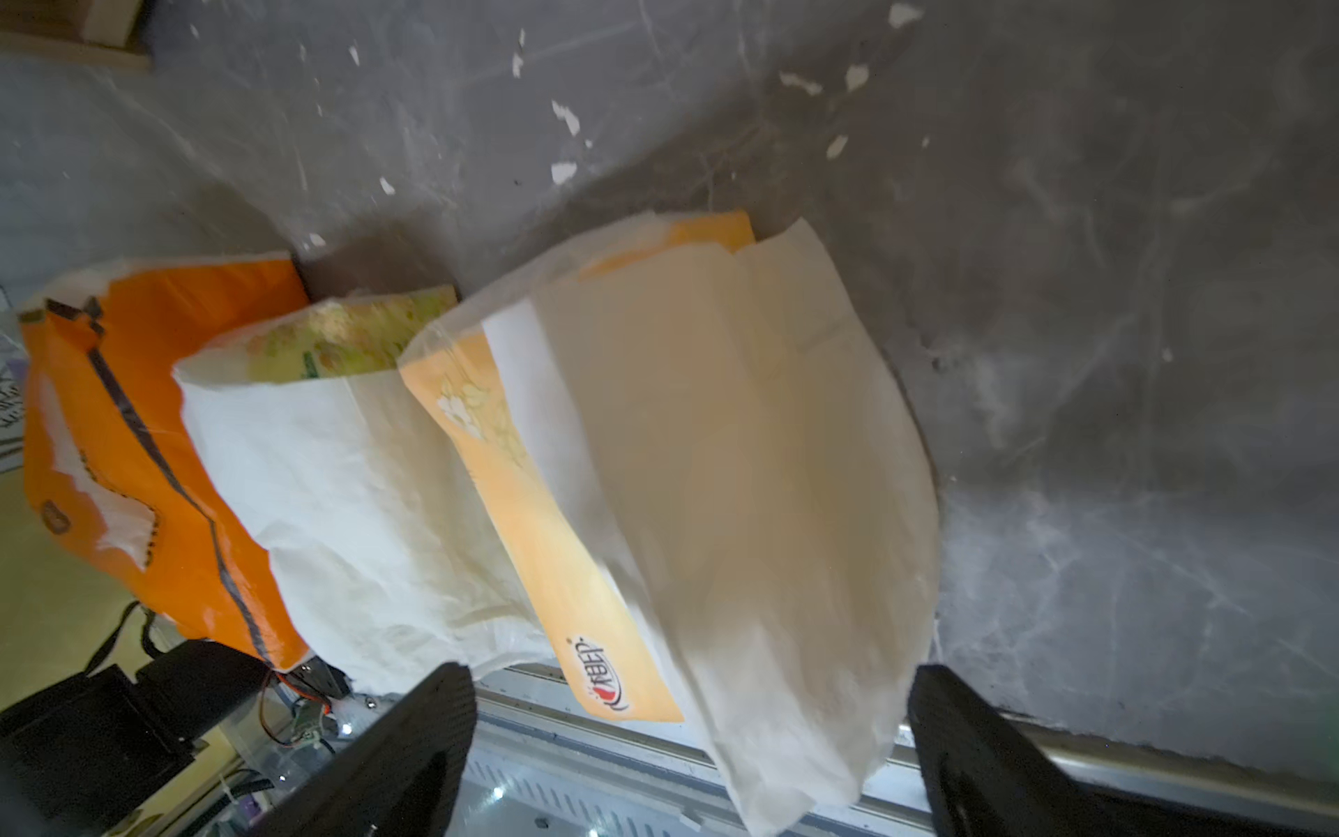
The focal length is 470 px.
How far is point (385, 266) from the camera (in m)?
0.194
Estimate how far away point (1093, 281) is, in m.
0.106
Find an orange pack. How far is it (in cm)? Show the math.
Location: (127, 503)
Edge pixels: (163, 264), (163, 614)
Size in pixels = 614 - 264 = 350 px
True size ≈ 13.6 cm
Distance from the camera = focal length · true size / size in pixels = 470 · 13.6 / 350 = 18.3 cm
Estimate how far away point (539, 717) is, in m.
0.266
